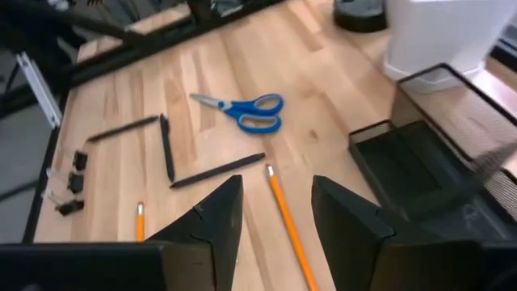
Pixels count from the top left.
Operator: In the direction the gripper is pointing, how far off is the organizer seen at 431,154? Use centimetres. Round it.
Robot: 18
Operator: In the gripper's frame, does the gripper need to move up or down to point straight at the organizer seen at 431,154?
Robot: down
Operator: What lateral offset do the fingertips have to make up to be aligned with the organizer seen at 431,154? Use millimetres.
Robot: 189 to the right
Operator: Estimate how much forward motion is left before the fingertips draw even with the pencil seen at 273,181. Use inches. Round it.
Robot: 8
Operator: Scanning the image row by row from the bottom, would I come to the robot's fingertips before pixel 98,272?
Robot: no
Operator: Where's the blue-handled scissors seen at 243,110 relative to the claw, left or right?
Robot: left
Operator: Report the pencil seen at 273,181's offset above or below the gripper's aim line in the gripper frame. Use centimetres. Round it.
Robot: 11 down
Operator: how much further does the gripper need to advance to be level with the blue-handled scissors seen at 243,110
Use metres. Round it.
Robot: 0.32
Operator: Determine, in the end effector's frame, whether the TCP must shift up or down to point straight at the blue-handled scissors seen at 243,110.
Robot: down
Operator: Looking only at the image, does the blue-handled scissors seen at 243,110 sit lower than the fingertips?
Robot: no
